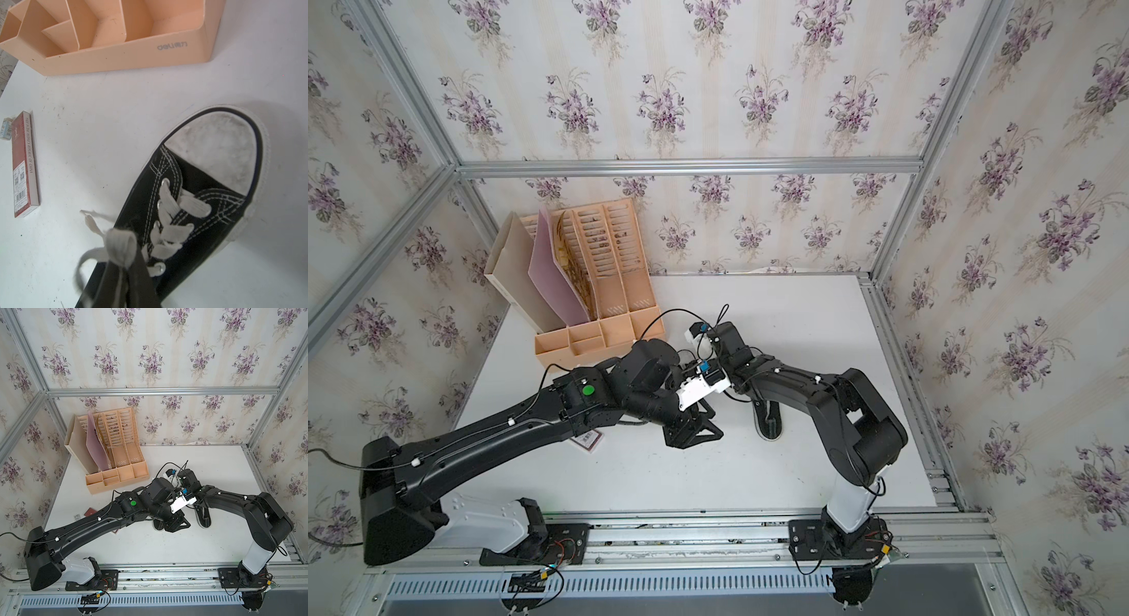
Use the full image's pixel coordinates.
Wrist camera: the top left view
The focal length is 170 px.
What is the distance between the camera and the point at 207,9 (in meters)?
0.154

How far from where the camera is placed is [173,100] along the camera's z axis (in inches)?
7.73

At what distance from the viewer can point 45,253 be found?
221 mm

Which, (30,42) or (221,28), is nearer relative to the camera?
(221,28)

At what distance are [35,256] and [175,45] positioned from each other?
12.36 inches

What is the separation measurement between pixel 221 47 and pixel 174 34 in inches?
2.18

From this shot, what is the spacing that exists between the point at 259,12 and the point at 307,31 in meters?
0.044

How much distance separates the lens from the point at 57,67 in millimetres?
268

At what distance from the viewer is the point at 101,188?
20.8 cm

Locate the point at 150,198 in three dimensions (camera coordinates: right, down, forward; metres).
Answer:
(-0.005, 0.037, 0.155)

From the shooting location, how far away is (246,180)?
0.126 meters

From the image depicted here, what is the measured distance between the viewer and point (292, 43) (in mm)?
167

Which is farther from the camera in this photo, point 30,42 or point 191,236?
point 30,42

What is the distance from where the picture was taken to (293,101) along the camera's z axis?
0.157 meters

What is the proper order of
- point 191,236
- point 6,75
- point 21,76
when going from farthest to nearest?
point 6,75, point 21,76, point 191,236

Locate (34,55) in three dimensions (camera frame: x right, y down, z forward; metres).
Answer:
(-0.193, -0.150, 0.247)

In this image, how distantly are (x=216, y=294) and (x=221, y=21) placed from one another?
23.8 cm
